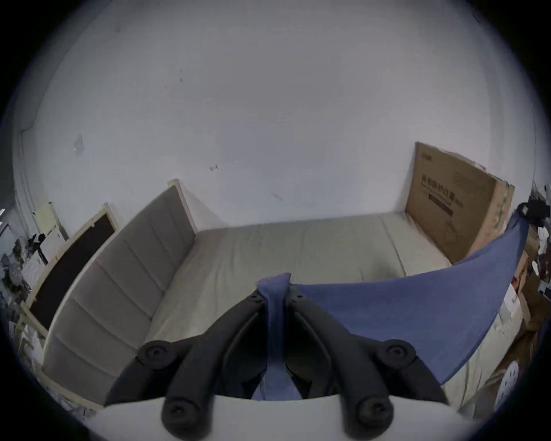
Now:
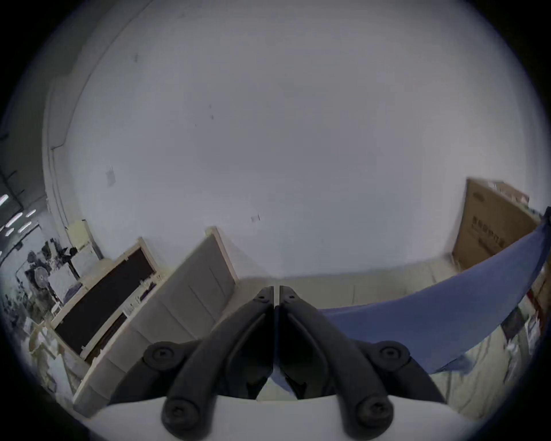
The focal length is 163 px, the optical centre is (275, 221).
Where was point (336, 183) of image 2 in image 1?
[287, 135]
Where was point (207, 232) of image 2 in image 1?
[169, 184]
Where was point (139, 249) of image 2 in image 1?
[105, 214]
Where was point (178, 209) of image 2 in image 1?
[144, 165]
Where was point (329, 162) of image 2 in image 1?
[281, 116]
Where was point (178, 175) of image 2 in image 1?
[146, 132]
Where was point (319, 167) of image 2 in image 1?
[273, 120]
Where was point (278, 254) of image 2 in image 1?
[235, 203]
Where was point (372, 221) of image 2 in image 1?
[320, 170]
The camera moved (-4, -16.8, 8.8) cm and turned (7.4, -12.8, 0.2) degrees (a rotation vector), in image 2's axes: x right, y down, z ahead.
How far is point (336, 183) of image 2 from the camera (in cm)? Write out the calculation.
In image 1: (287, 135)
Lens distortion: too large to triangulate
Depth ≈ 67.5 cm
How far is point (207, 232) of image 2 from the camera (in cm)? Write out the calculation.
In image 1: (169, 184)
Lens distortion: too large to triangulate
Depth ≈ 94.8 cm
